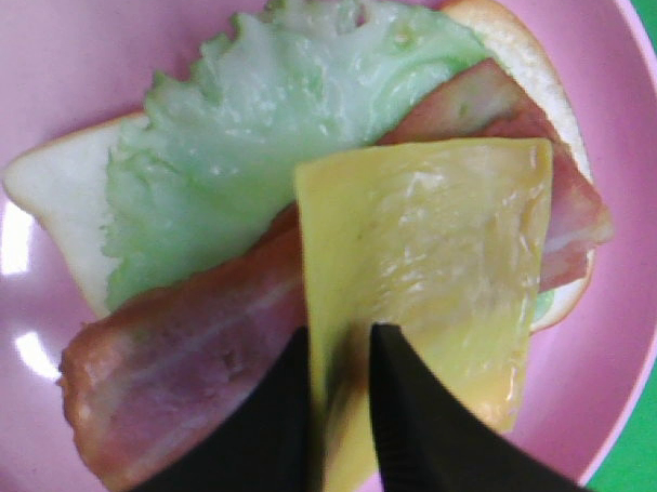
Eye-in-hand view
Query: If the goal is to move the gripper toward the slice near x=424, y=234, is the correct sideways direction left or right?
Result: Right.
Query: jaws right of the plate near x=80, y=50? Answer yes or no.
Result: Yes.
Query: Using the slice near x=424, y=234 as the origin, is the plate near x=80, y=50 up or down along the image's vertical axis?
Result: Up.
